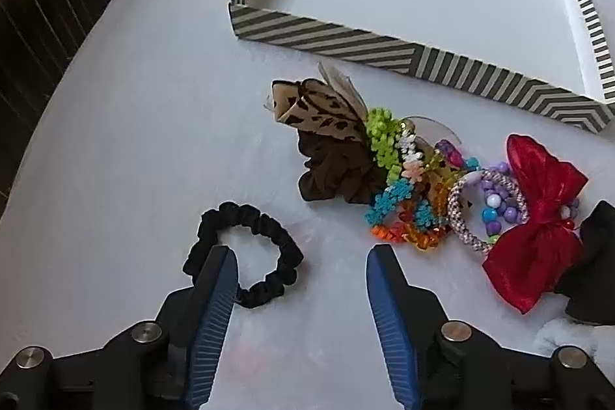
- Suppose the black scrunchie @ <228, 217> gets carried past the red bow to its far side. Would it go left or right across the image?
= right
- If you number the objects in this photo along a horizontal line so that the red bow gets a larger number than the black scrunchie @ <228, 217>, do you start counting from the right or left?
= left
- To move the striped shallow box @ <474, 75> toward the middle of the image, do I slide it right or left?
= left
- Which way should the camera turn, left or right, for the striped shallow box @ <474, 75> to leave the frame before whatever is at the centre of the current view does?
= left
